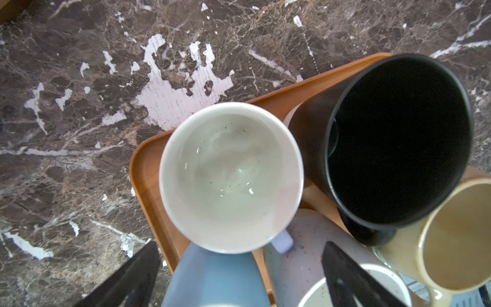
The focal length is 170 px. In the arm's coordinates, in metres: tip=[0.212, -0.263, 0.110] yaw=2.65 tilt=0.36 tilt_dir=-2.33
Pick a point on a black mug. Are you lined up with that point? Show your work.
Black mug: at (384, 157)
Spot straight below the gripper: (234, 233)
Error right in the image ~ 0.122 m
Error up in the image ~ 0.043 m
Image right, in the arm's axes = (cos(yaw), sin(yaw)) = (cos(2.65), sin(2.65)) = (-0.882, 0.472)
Image up, in the arm's axes = (-sin(yaw), cos(yaw)) = (-0.472, -0.882)
Move = error right * image right + error up * image up = 0.122 * (-0.882, 0.472) + 0.043 * (-0.472, -0.882) = (-0.128, 0.020) m
New position = tip + move = (0.212, -0.263) + (-0.128, 0.020) = (0.084, -0.243) m
Distance to move = sqrt((-0.128)**2 + 0.020**2) = 0.130 m
Lined up (within 0.02 m)? 0.130 >= 0.02, so no
